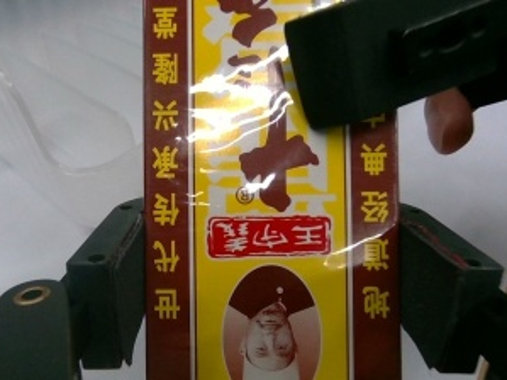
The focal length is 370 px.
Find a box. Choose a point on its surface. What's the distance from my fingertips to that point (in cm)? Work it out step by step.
Where the fingertips would meet: at (260, 228), depth ≈ 11.4 cm
Box: at (272, 192), depth ≈ 7.9 cm
Ahead = object depth - fingertip depth = 7.9 - 11.4 = -3.5 cm
Right of the fingertips ≈ 0.0 cm
Down from the fingertips ≈ -1.0 cm
Total distance = √(ahead² + right² + down²) = √((-3.5)² + 0.0² + (-1.0)²) = 3.6 cm
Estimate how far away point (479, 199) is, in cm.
23.1
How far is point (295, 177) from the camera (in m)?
0.079
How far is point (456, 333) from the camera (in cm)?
6.5
